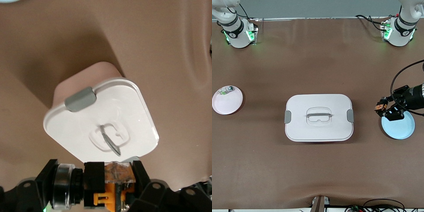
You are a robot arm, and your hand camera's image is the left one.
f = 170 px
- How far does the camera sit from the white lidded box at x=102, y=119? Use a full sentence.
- The z-distance from the camera to the white lidded box at x=102, y=119 is 40.8 centimeters.
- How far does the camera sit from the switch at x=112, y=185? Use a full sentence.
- The z-distance from the camera to the switch at x=112, y=185 is 12.4 centimeters.
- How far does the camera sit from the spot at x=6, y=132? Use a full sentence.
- The z-distance from the camera to the spot at x=6, y=132 is 56.9 centimeters.
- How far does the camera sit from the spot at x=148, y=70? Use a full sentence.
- The z-distance from the camera to the spot at x=148, y=70 is 53.4 centimeters.
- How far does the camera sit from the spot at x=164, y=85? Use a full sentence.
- The z-distance from the camera to the spot at x=164, y=85 is 58.9 centimeters.
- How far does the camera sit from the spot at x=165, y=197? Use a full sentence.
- The z-distance from the camera to the spot at x=165, y=197 is 10.5 centimeters.
